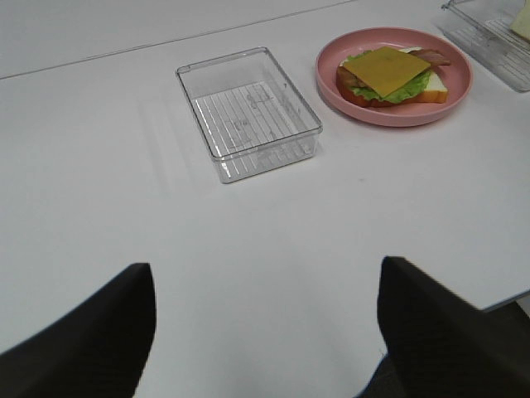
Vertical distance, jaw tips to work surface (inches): 9.7
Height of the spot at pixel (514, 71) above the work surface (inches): 0.7
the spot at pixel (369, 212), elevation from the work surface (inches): 0.0
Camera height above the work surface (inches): 14.1
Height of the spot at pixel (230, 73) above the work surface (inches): 0.9
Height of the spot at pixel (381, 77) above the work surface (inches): 1.4
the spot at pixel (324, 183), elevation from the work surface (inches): 0.0
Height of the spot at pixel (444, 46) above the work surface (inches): 1.2
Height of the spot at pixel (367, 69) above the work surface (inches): 1.4
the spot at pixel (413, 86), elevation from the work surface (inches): 1.1
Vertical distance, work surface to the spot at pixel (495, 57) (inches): 0.8
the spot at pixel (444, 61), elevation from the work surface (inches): 1.3
